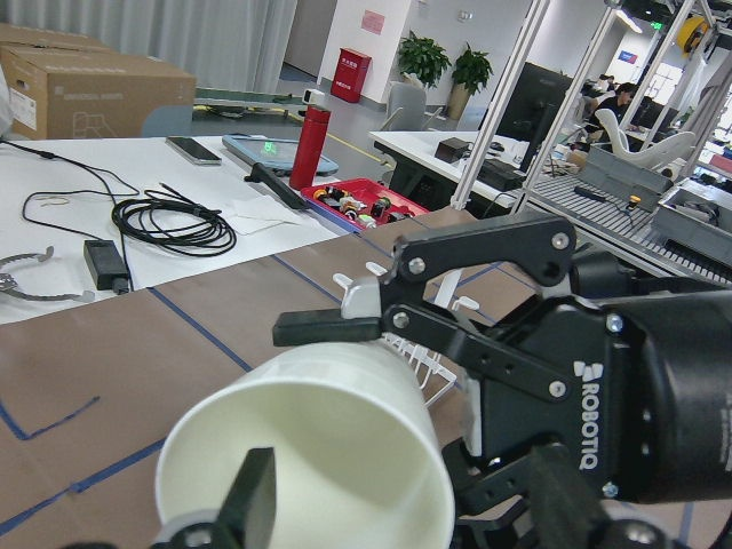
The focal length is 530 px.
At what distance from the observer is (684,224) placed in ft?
6.063

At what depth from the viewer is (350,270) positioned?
3.170 feet

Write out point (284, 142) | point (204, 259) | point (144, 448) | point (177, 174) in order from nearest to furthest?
point (144, 448) < point (204, 259) < point (177, 174) < point (284, 142)

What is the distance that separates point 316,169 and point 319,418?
4.268 ft

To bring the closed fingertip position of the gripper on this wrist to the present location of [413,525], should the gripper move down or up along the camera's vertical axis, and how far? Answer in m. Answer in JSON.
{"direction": "down", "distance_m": 0.022}

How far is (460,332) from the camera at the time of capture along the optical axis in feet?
0.581

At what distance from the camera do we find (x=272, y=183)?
4.399 feet

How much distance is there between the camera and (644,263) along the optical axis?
1656mm

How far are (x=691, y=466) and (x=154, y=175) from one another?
1.252 m

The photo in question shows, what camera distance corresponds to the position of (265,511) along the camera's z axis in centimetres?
14.2

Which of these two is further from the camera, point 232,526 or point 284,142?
point 284,142

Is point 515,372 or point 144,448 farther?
point 144,448

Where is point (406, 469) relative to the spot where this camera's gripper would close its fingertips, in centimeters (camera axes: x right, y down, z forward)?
(0.1, 0.9, 2.2)

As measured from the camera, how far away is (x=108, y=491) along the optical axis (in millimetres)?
469

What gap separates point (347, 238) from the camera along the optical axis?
42.37 inches

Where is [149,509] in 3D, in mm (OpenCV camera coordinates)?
(-193, 205, 467)

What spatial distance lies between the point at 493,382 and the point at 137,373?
51.8 cm

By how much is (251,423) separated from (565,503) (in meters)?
0.107

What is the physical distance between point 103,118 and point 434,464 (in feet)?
10.183

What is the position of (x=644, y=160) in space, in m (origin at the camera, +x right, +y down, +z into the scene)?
(1.190, -0.501, 2.288)

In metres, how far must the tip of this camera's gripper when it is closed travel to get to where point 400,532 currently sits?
0.027

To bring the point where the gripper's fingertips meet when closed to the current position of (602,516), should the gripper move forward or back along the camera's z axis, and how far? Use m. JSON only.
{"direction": "back", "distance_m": 0.041}

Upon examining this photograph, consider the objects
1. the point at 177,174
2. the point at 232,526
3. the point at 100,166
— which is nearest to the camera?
the point at 232,526

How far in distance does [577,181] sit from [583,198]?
0.966 ft

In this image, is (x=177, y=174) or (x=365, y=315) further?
(x=177, y=174)

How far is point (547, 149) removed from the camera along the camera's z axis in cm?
187.2

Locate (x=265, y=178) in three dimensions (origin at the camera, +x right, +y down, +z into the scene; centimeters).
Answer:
(-26.2, -24.9, 135.3)
